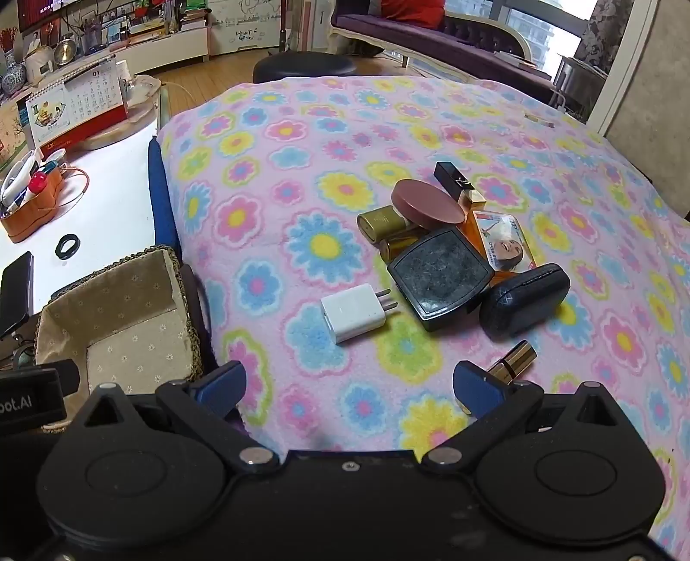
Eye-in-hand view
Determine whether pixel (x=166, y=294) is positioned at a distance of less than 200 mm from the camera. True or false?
false
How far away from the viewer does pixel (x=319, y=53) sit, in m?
1.024 m
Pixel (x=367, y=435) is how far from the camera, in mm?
200 mm
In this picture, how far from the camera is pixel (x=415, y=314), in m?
0.249 m
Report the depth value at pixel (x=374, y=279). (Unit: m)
0.265 m
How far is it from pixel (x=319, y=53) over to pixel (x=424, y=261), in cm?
120.6 cm
